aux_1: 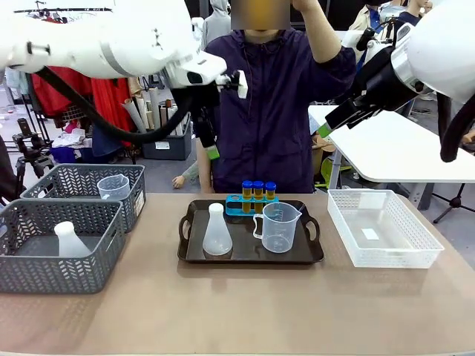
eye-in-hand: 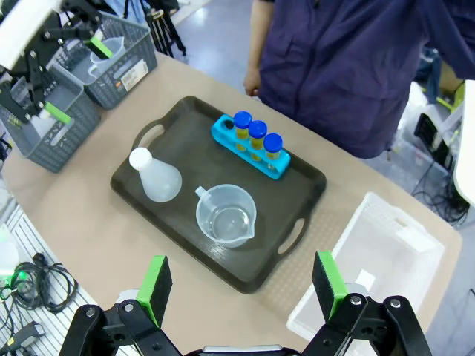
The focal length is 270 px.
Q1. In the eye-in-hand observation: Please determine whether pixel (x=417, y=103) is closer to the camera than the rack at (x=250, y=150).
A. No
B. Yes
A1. A.

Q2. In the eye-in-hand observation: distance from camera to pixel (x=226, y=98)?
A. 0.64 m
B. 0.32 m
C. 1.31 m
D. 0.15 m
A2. A.

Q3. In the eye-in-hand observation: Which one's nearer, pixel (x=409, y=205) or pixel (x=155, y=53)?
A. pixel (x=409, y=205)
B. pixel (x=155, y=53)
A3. A.

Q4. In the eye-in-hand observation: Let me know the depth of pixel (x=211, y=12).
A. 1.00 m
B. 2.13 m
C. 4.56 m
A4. B.

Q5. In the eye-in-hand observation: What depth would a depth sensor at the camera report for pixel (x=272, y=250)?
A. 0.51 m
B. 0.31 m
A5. A.

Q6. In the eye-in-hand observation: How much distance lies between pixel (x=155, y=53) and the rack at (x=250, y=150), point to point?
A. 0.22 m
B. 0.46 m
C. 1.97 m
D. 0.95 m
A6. B.

